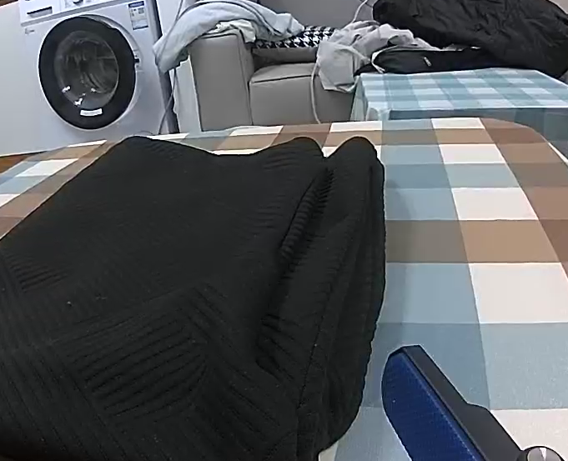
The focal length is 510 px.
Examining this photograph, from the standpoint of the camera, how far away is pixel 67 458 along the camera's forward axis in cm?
18.0

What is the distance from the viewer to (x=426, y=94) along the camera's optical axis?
1.376 meters

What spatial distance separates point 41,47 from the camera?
7.335ft

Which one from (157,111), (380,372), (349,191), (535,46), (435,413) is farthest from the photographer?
(157,111)

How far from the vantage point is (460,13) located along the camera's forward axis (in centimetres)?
184.3

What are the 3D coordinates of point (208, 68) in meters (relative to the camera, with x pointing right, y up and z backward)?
(-0.299, 0.669, -2.016)

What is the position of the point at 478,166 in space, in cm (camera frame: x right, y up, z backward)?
(21.4, 6.6, -52.4)

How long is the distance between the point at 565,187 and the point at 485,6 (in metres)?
1.718

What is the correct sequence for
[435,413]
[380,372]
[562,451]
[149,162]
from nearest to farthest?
1. [435,413]
2. [562,451]
3. [380,372]
4. [149,162]

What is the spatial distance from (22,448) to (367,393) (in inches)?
6.40

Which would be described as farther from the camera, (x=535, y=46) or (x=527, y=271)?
(x=535, y=46)

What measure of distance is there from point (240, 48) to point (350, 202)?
1782mm

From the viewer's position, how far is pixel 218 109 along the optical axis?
2.093m

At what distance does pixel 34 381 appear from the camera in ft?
0.682

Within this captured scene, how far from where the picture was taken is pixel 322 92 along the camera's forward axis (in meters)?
1.946

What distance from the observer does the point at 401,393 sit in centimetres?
11.2

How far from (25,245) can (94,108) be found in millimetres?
2198

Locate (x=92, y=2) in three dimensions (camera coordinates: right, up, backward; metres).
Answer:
(-0.881, 1.100, -2.137)

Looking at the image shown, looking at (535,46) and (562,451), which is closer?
(562,451)

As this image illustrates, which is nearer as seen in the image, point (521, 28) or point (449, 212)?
point (449, 212)

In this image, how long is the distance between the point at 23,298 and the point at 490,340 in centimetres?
29.4

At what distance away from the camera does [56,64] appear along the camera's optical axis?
225.7 centimetres

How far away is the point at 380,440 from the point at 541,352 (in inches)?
4.33
